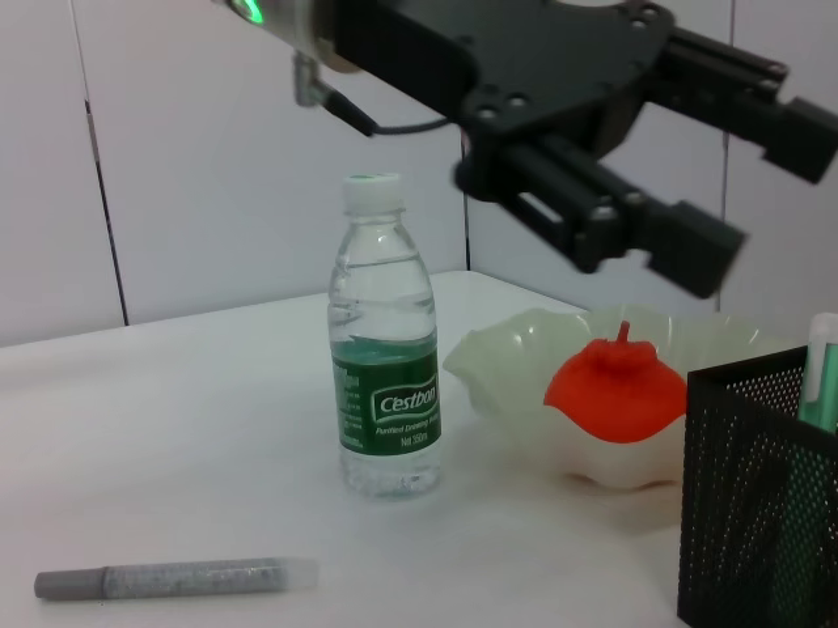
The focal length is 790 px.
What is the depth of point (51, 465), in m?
0.512
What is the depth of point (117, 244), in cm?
79.8
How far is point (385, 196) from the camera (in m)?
0.408
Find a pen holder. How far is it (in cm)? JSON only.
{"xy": [761, 470], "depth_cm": 28.0}
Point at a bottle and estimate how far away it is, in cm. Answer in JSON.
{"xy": [382, 313], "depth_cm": 41.5}
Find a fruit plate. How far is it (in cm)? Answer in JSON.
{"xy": [507, 363], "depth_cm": 54.7}
